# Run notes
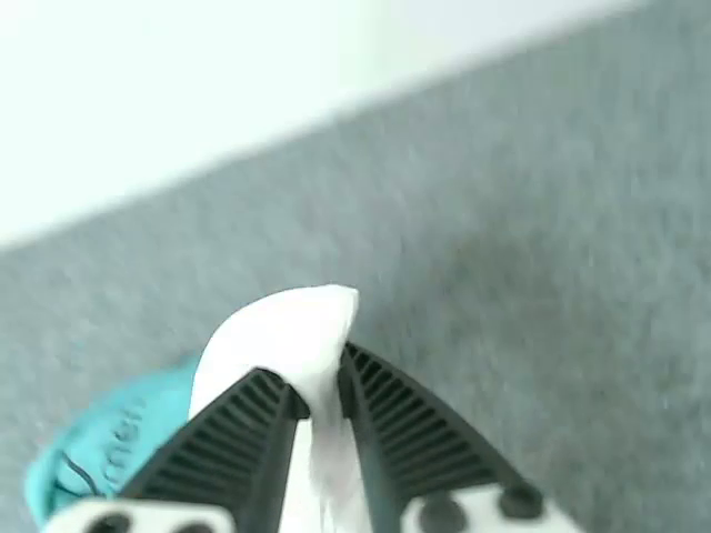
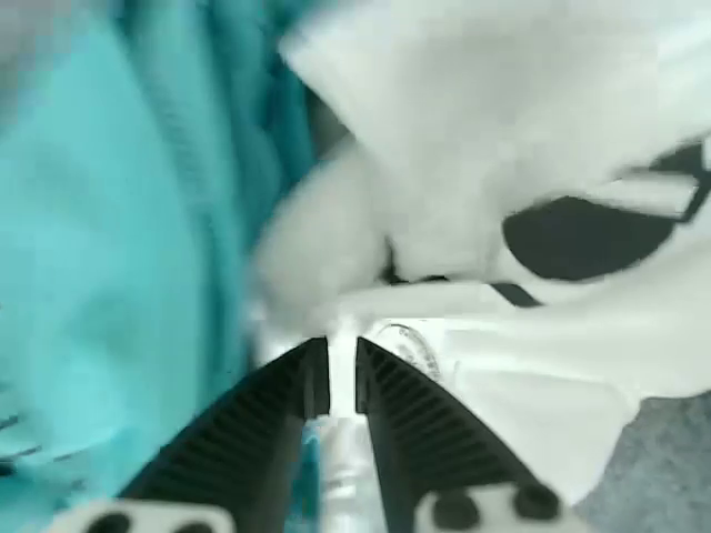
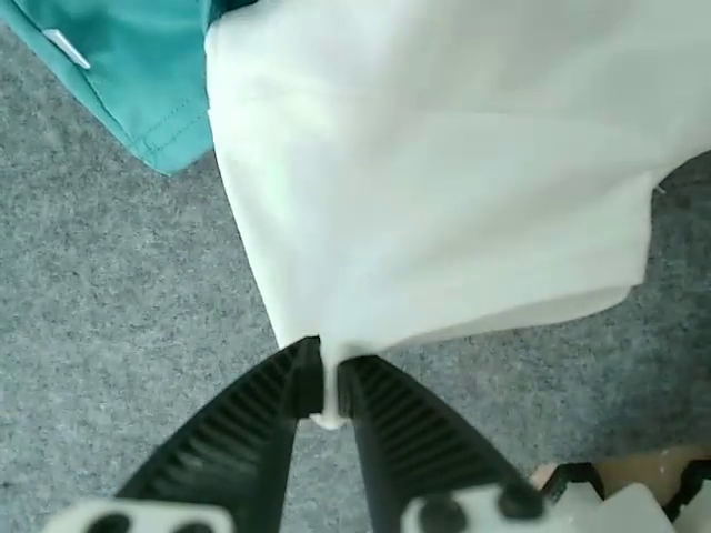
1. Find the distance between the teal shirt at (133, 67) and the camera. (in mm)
181 mm
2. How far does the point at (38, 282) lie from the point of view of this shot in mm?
228 mm
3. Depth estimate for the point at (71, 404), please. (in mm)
244 mm
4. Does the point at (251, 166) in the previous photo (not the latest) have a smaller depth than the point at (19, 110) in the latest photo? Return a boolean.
true
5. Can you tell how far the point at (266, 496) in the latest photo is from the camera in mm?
85 mm
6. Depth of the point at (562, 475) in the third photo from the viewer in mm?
223 mm
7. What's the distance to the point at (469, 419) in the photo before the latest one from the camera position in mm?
100 mm
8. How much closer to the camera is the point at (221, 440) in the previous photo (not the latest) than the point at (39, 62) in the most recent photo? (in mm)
106 mm
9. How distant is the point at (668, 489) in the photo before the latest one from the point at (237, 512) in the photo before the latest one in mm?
170 mm
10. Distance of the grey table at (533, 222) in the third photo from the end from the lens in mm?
363 mm
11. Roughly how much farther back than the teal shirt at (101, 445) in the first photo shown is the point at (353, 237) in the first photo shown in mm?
93 mm
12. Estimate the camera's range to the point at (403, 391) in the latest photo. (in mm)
110 mm
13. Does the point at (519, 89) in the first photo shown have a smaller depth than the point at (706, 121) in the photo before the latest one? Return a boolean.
false
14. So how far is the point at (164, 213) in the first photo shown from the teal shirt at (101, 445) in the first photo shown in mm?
215 mm
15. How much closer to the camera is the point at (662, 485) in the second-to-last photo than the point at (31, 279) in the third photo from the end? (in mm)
280 mm
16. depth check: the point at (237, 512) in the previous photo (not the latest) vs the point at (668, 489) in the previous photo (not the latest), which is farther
the point at (668, 489) in the previous photo (not the latest)
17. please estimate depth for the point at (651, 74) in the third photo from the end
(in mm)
383 mm
